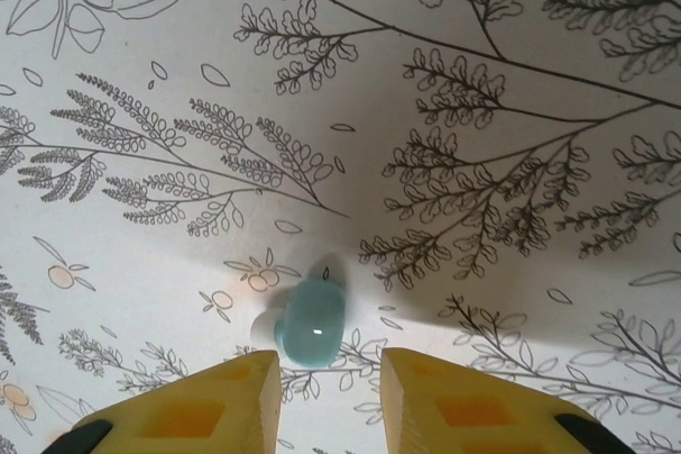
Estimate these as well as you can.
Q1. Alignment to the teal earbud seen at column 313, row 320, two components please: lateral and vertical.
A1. 4 mm to the left; 6 mm up

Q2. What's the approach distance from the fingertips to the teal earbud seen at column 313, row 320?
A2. approx. 9 mm

